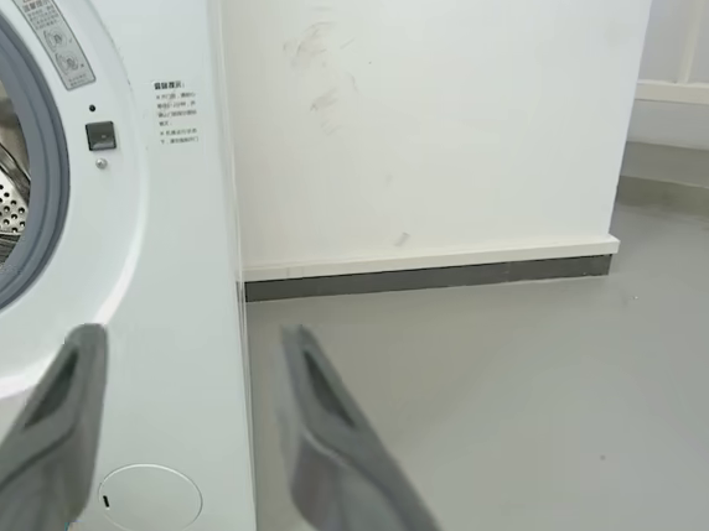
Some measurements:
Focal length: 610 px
- checking depth order, pixel (686,418) or pixel (562,123) nearer the camera? Answer in JSON.
- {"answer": "pixel (686,418)"}
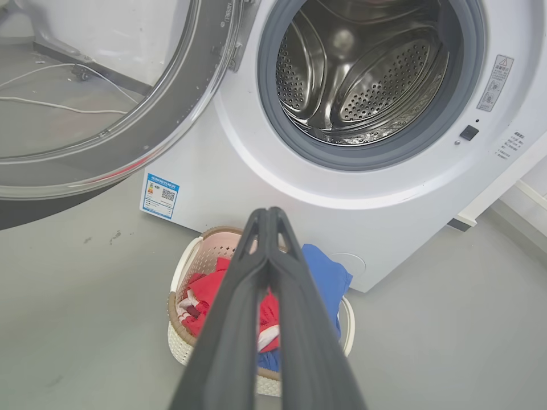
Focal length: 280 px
- checking depth order, pixel (101,221) or pixel (145,343) nearer the camera? Answer in JSON.
- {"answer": "pixel (145,343)"}
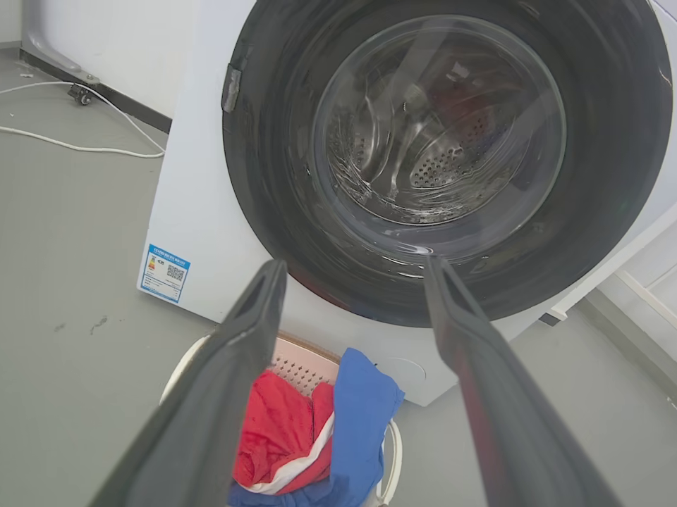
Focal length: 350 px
- checking depth order, pixel (443,409) or pixel (331,309) nearer the camera? Answer in JSON.
- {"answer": "pixel (331,309)"}
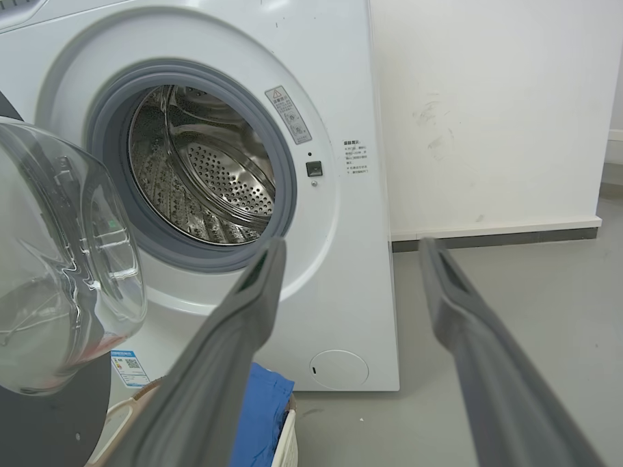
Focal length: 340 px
- checking depth order, pixel (518,114) or pixel (352,54) nearer the camera? Answer in JSON.
- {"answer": "pixel (352,54)"}
